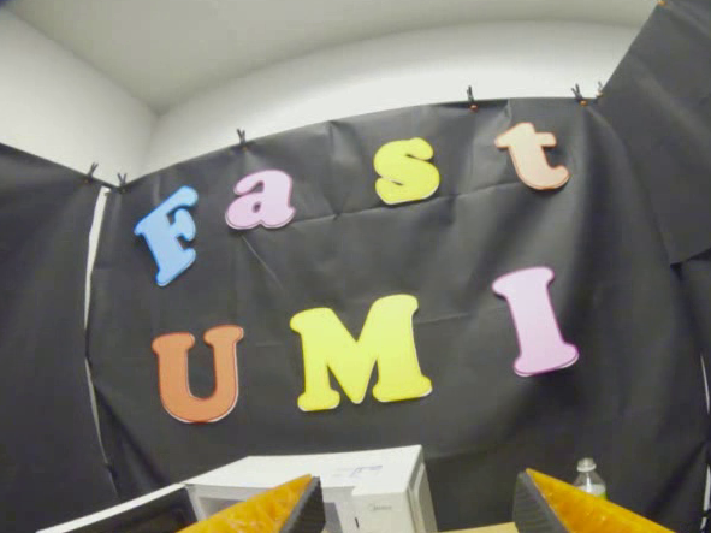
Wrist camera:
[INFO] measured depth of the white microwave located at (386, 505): 44.7 cm
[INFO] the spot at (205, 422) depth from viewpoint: 99.0 cm
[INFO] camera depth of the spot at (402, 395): 92.3 cm
